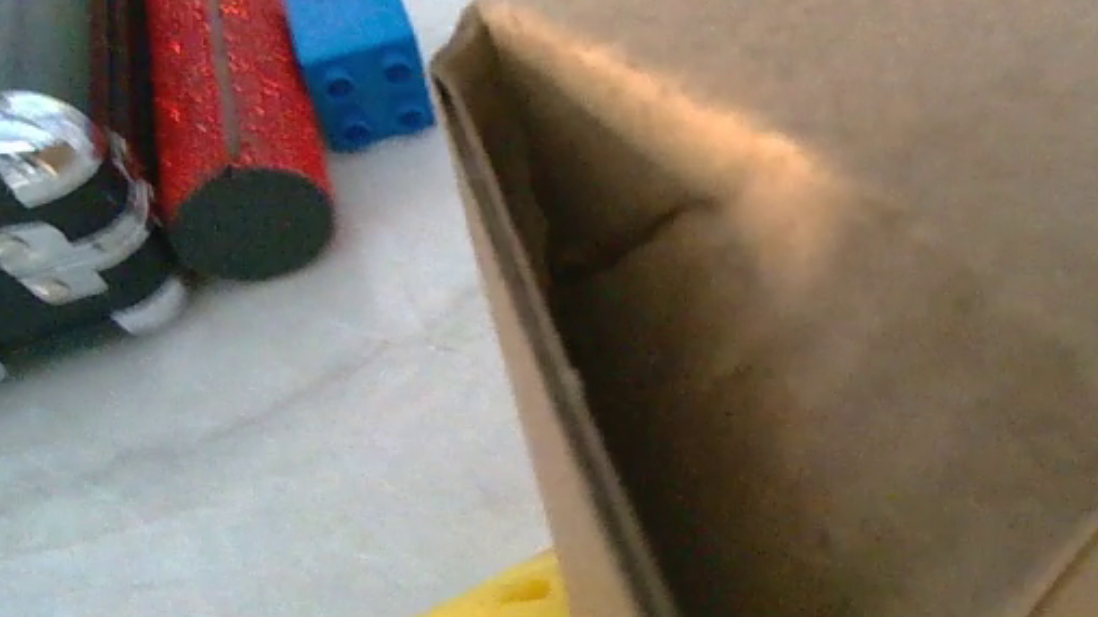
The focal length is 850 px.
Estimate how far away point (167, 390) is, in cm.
19.7
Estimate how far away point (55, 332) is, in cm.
18.8
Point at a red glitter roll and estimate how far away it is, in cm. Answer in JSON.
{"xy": [224, 70], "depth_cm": 21.0}
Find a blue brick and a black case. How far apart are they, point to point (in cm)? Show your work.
Blue brick: pixel (369, 59), depth: about 22.9 cm
Black case: pixel (22, 92), depth: about 16.4 cm
Offset across the image: about 5.3 cm
Depth offset = 22.9 - 16.4 = 6.5 cm
Distance = sqrt(offset across the image^2 + depth offset^2) = sqrt(5.3^2 + 6.5^2) = 8.4 cm
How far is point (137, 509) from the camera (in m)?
0.179
